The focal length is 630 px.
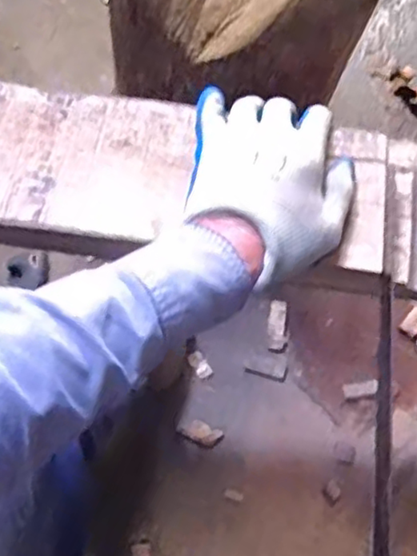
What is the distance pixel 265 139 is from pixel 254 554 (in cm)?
61.4

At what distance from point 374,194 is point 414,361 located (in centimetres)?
53.1

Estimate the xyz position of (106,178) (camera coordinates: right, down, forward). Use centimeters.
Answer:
(-7.4, -7.4, 46.4)

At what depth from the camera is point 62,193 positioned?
1.503 ft

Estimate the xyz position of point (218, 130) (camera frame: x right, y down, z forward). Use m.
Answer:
(0.008, -0.106, 0.447)

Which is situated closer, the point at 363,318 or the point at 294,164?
the point at 294,164

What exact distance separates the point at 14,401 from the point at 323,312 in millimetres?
709

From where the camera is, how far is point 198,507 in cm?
86.6

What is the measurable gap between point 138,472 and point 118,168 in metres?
0.52

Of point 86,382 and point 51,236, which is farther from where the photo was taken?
point 51,236

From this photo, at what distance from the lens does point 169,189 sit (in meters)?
0.46

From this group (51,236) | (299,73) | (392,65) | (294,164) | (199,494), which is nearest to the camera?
(294,164)

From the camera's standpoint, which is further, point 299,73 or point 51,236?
point 299,73

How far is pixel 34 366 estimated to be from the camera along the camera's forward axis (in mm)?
318

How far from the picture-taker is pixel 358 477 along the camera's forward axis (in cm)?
87.0

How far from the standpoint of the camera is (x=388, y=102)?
111.1 cm

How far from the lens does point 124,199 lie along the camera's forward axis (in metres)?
0.46

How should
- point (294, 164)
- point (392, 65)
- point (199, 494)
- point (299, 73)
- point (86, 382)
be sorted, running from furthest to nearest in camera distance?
point (392, 65)
point (199, 494)
point (299, 73)
point (294, 164)
point (86, 382)

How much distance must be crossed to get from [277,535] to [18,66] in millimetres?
899

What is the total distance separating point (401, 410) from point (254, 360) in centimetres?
21.7

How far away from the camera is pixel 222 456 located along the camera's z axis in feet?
2.92

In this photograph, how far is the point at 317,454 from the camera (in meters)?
0.89

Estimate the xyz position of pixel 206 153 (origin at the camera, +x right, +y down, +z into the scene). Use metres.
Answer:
(-0.001, -0.088, 0.440)
